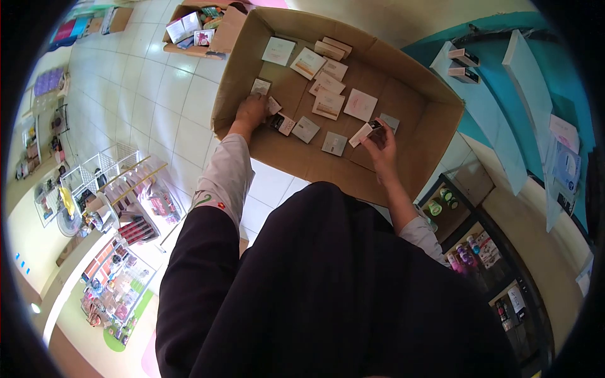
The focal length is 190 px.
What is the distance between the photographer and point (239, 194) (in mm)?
340

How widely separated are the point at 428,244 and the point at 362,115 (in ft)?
1.290

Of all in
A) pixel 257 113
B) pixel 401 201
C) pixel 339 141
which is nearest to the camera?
pixel 401 201

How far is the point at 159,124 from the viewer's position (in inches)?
42.30

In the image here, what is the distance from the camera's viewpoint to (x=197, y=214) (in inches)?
9.89

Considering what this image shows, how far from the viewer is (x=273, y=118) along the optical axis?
57.4 cm

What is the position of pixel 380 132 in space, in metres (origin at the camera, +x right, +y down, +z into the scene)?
(0.172, -0.143, 0.396)

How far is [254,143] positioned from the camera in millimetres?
510

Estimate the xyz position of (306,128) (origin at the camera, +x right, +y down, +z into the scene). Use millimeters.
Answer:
(7, -205, 568)

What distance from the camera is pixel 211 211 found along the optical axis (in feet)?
0.870

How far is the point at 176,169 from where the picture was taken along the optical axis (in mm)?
1255

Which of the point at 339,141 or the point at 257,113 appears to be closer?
the point at 257,113

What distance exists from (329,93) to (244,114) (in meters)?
0.243

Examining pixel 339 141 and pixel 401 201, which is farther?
pixel 339 141

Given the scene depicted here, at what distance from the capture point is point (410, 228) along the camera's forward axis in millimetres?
328

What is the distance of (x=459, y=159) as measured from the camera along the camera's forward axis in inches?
38.32

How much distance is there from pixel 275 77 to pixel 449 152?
3.738 ft

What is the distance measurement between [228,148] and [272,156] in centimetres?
15.2

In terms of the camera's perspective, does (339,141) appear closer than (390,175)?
No

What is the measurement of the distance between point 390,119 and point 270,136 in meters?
0.372

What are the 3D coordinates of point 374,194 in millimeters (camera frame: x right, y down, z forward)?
(193, -2, 508)

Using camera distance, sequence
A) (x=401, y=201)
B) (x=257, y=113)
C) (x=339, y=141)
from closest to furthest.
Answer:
(x=401, y=201) → (x=257, y=113) → (x=339, y=141)

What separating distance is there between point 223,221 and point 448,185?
124.8cm
